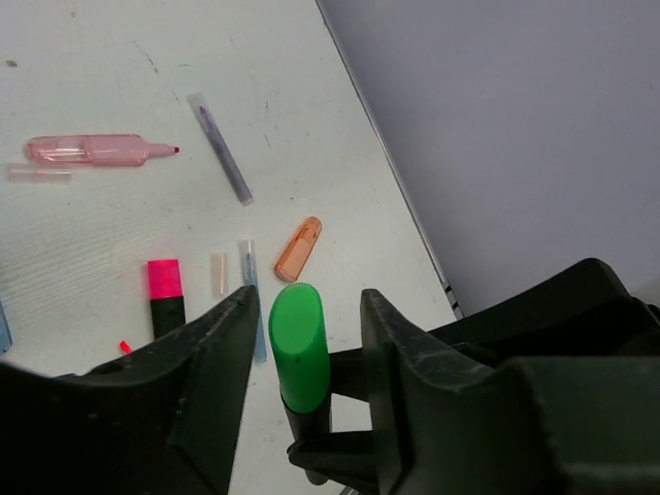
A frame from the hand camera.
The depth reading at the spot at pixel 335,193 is 50.4 centimetres.
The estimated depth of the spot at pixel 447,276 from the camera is 66.8 centimetres.
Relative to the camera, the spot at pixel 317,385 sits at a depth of 12.1 centimetres.
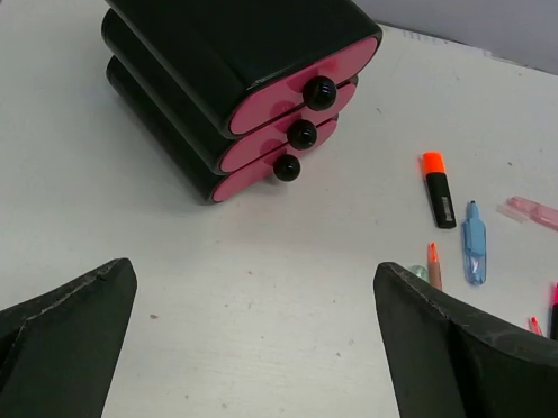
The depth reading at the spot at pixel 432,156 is 58.7 centimetres.
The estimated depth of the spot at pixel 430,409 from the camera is 9.9 centimetres.
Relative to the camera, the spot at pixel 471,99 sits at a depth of 68.5 centimetres.
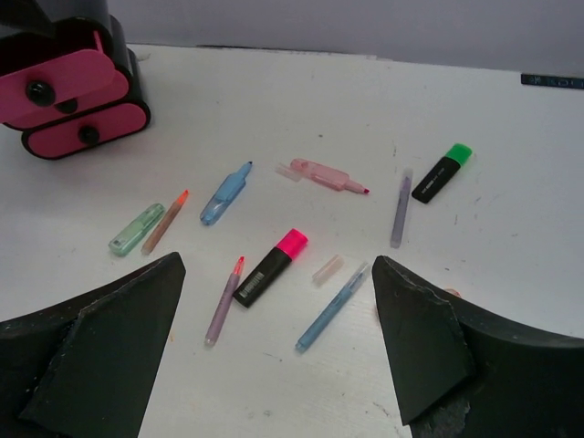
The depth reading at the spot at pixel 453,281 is 37.7 centimetres.
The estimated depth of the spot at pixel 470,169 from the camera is 46.5 centimetres.
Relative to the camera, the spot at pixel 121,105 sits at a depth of 55.1 centimetres.
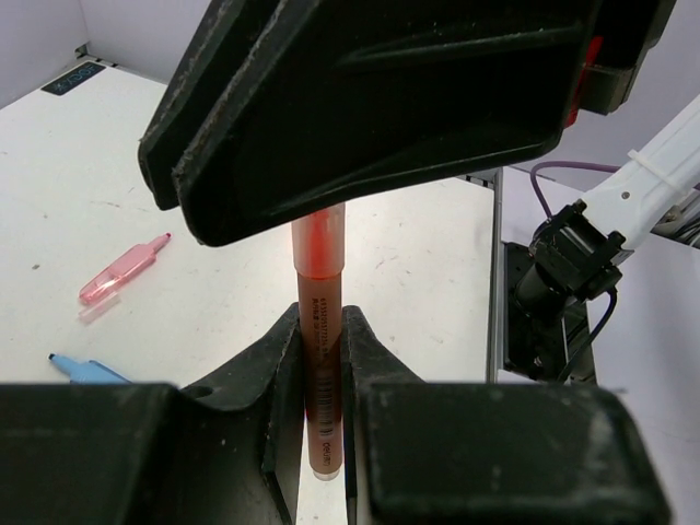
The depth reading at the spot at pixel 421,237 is 57.7 centimetres.
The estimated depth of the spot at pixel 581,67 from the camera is 8.6 centimetres.
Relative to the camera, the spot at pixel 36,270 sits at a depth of 43.3 centimetres.
